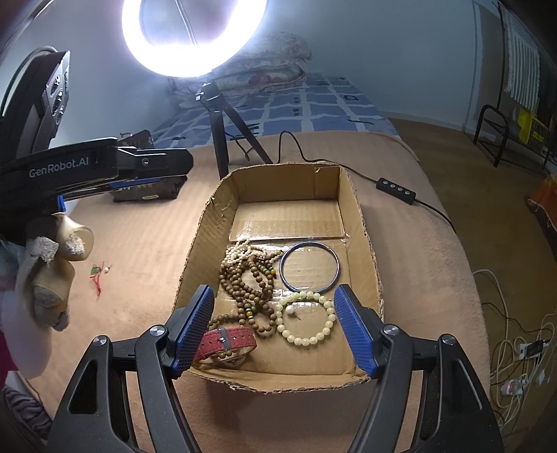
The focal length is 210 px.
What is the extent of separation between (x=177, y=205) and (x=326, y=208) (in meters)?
0.27

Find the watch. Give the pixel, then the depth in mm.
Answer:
[228, 343], 150 mm

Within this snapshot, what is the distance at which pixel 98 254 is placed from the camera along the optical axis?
0.33 m

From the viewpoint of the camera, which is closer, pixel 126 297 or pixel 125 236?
pixel 126 297

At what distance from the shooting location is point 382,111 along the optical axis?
1.29 metres

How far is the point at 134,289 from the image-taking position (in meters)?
0.27

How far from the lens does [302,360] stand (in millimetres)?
178

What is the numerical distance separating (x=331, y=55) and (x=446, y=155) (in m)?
0.98

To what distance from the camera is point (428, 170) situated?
878 mm

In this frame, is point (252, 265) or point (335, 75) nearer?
point (252, 265)

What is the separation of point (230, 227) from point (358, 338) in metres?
0.25

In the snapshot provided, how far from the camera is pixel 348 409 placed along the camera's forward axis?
141 millimetres

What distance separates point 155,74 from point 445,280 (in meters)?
1.35

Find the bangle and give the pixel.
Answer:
[309, 267]

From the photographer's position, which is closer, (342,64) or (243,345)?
(243,345)

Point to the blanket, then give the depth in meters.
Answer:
(139, 244), 0.325 meters

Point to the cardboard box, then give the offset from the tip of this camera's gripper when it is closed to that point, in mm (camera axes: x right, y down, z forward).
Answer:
(361, 222), offset (89, -46, 77)

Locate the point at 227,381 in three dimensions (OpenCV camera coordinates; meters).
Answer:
(-0.033, 0.108, 0.125)

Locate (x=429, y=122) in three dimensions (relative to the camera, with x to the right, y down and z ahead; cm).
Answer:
(125.9, -88.6, 122.3)

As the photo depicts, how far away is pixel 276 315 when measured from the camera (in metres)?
0.20

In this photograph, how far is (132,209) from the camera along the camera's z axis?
15.79 inches

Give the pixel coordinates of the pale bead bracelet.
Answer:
(306,322)

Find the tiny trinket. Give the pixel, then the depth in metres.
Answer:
[100, 272], 0.297 metres
